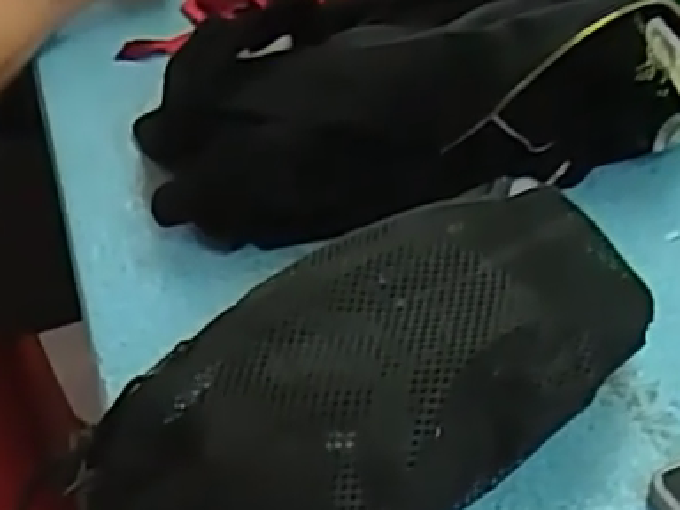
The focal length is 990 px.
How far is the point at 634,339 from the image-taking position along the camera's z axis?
41.9cm

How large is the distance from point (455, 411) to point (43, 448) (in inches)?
26.78

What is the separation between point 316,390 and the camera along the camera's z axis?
1.234 feet

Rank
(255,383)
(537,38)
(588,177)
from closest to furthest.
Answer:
1. (255,383)
2. (537,38)
3. (588,177)

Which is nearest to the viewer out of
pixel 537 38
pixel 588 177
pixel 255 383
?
pixel 255 383

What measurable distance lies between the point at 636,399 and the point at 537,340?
4.32 inches

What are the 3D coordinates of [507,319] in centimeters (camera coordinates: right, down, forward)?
(6.5, 2.6, 38.7)

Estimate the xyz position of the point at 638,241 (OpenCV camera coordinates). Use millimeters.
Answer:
(169, -7, 569)

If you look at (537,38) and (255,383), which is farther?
(537,38)

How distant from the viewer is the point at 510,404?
0.39m

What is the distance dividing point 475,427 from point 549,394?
0.116 feet

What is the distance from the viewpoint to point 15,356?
90.1 cm

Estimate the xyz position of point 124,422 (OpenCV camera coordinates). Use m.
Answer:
(-0.088, 0.069, 0.401)

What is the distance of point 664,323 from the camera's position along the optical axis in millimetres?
508

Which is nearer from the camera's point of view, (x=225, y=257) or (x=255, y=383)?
(x=255, y=383)

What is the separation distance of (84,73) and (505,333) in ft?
1.54

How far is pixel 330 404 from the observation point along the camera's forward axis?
1.217 ft

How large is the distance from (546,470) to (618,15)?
0.26 metres

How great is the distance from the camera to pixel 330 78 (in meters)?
0.57

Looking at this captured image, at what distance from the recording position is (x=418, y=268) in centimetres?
40.8

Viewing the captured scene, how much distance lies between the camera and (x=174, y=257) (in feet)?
1.86
